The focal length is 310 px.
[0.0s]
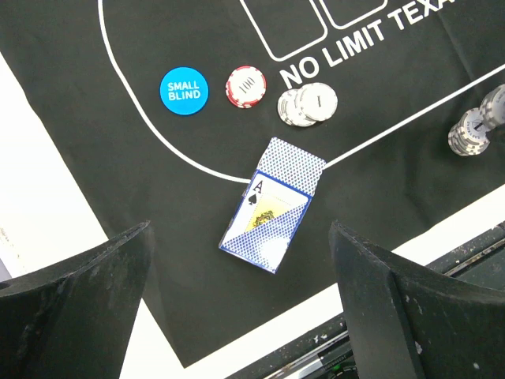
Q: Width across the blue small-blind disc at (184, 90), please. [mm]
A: 52 millimeters, roughly.
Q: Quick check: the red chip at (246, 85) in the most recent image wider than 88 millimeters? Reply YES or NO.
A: NO
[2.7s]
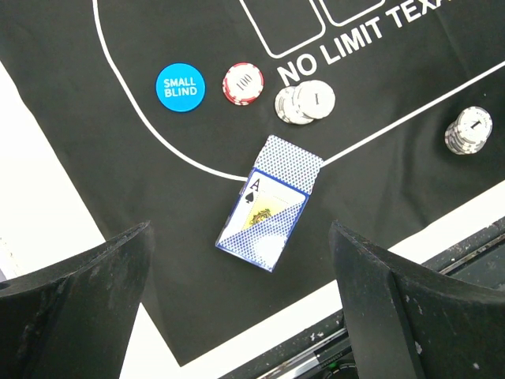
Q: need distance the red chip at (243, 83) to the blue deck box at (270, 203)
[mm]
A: About 129 millimeters, straight-line.
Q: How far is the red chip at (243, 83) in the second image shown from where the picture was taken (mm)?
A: The camera is 323 millimeters from the red chip at (243, 83) in the second image shown.
